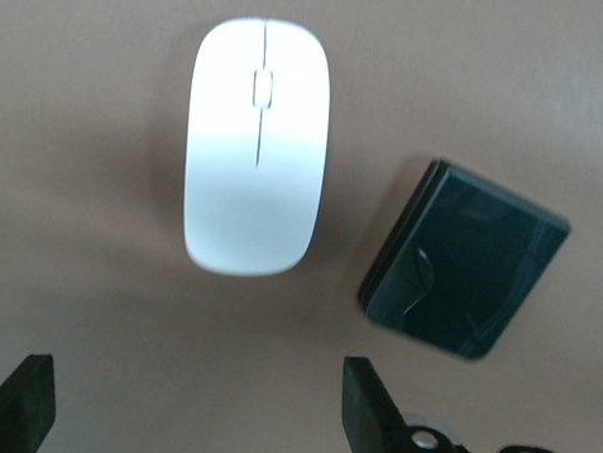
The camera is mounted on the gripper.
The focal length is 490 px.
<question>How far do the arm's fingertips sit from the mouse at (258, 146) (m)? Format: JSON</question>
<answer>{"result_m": 0.091}</answer>
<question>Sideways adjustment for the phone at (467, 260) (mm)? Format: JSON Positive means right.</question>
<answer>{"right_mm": 122}</answer>
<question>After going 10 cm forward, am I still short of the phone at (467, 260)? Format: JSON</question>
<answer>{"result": false}</answer>
